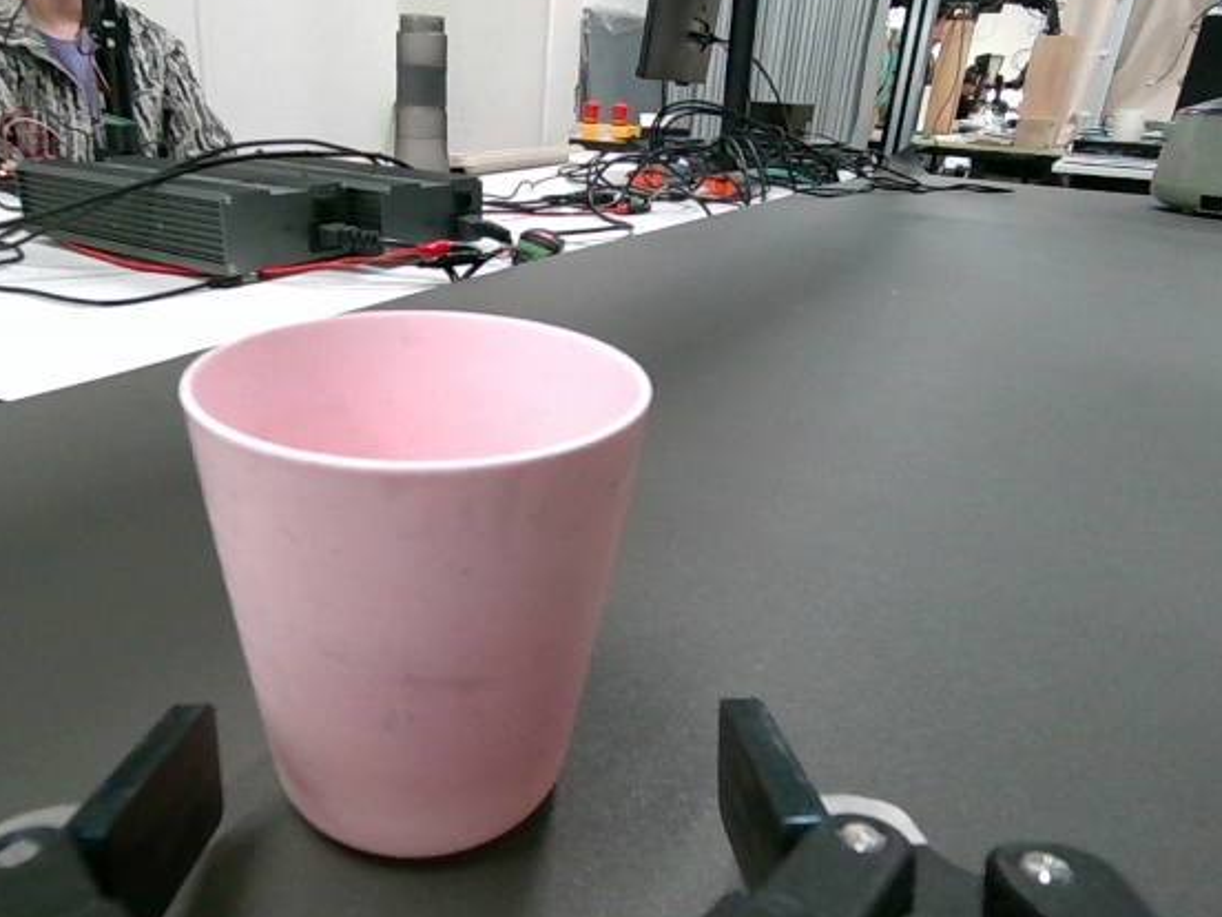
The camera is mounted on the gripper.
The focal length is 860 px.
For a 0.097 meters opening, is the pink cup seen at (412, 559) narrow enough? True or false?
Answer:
true
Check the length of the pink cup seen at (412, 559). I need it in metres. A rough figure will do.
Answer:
0.10 meters
